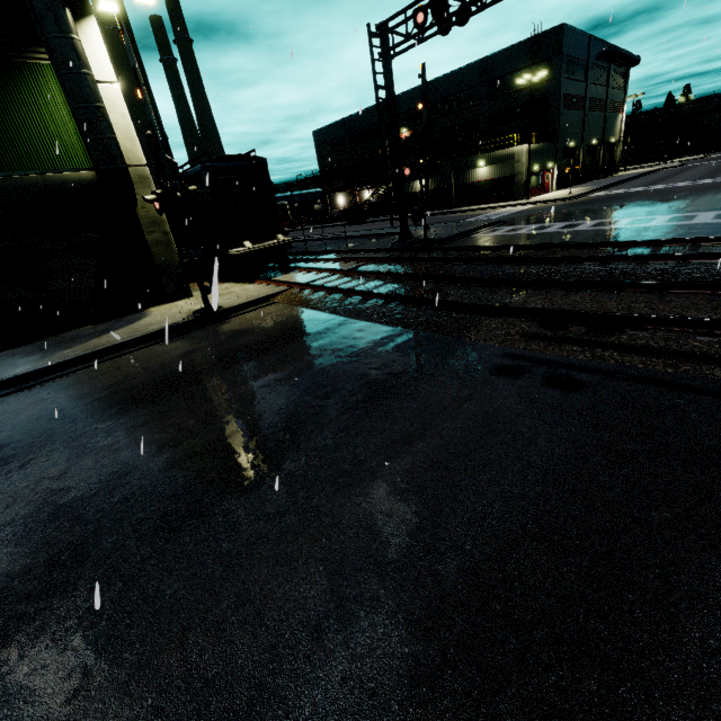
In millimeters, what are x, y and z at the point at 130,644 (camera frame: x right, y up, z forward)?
(-1764, -2178, 2760)

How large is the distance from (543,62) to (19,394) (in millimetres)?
50386

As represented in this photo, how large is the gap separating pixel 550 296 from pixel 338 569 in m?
7.60

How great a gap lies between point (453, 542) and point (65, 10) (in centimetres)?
1634

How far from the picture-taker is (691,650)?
7.19 ft

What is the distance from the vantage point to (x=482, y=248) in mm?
14227

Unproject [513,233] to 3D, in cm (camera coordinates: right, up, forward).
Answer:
(789, 655, 1862)

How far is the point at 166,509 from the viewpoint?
4055 mm

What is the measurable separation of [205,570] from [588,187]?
46.9 meters

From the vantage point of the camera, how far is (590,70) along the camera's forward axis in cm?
4119

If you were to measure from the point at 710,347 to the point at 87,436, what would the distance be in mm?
9564

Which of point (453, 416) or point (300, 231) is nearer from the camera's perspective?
point (453, 416)

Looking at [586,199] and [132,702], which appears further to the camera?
[586,199]

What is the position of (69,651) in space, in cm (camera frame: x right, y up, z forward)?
(-225, -225, 279)

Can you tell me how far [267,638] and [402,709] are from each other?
1.05 metres

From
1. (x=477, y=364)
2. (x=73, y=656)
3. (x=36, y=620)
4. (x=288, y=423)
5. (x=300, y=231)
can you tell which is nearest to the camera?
(x=73, y=656)

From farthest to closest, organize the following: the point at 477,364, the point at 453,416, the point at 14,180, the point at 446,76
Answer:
1. the point at 446,76
2. the point at 14,180
3. the point at 477,364
4. the point at 453,416

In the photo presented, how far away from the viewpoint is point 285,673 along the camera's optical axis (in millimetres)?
2426

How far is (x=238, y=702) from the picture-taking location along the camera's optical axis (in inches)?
91.4

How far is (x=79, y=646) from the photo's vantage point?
2.81 m

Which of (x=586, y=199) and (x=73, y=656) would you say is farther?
(x=586, y=199)

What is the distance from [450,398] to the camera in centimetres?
522

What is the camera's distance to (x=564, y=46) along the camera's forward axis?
35.8 metres
